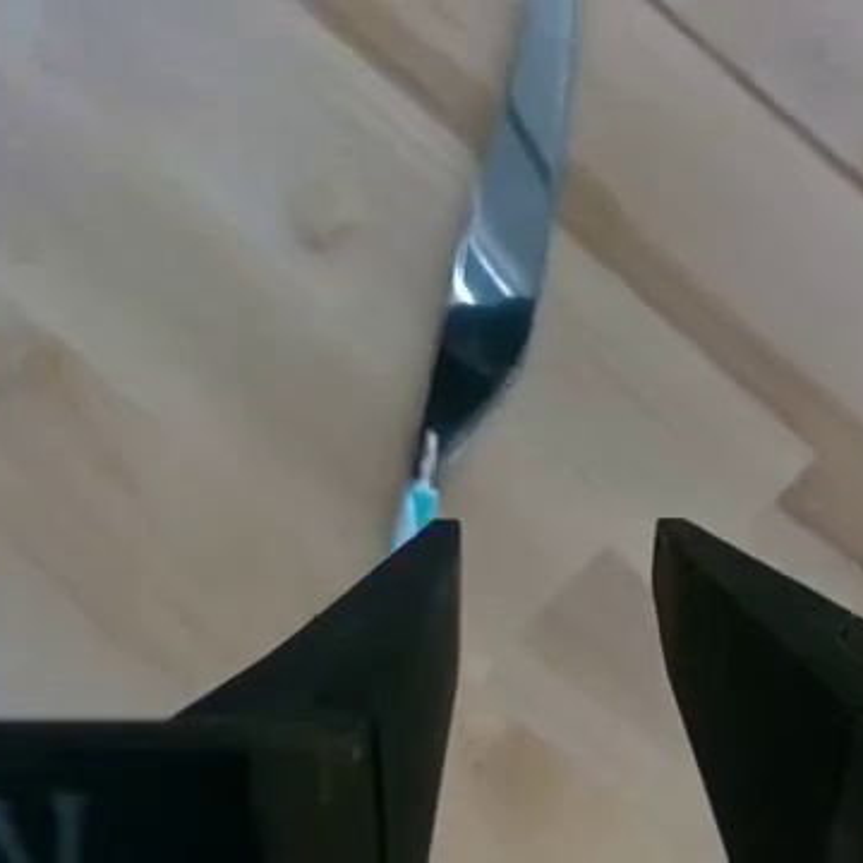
How far sideways must you move the gripper to be aligned with the blue-handled utensil at 487,312?

left by 1.3 centimeters

What's the along-axis gap between the gripper tips and the blue-handled utensil at 487,312?
a) 24.9 centimeters
b) 6.6 centimeters
c) 48.5 centimeters
d) 12.8 centimeters

b

